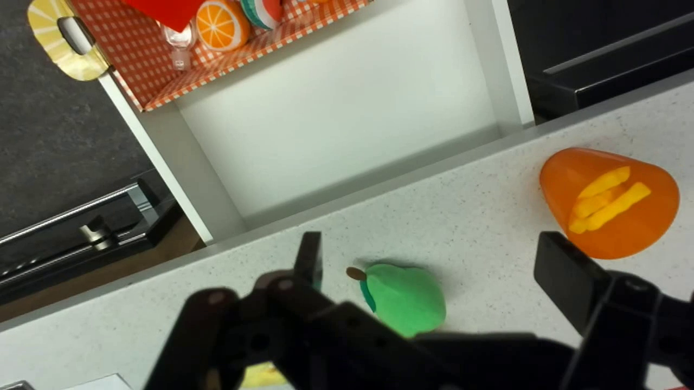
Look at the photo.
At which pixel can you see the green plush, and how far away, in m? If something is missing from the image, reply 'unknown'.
(406, 297), 0.354 m
